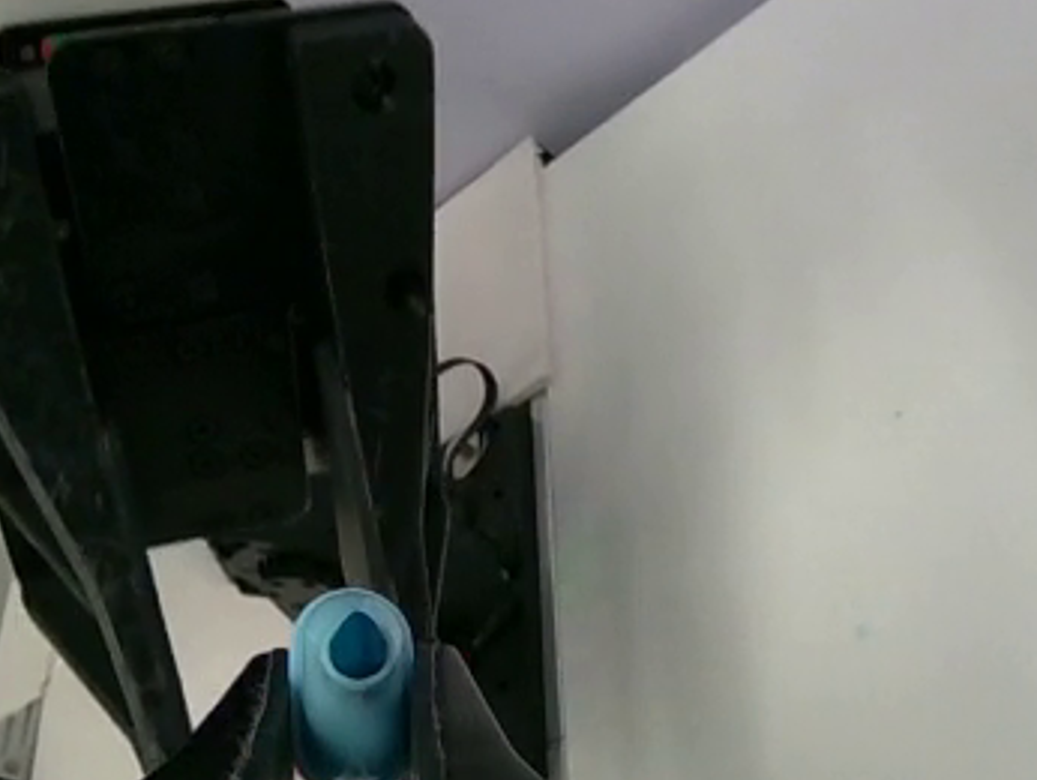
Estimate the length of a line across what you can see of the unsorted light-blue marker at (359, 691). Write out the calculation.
Actual size: about 1.2 cm
Opposite edges: (295, 691), (409, 691)
Size in the image = 409 - 295 = 114 px
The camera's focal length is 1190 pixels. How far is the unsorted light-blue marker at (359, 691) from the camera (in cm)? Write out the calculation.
Depth = focal length * actual size / size in the image = 1190 * 1.2 / 114 = 12.5 cm
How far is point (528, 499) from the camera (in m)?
0.543
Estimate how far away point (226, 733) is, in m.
0.110
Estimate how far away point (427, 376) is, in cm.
19.4
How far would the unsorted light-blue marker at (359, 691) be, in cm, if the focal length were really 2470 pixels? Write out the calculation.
Depth = focal length * actual size / size in the image = 2470 * 1.2 / 114 = 26.0 cm
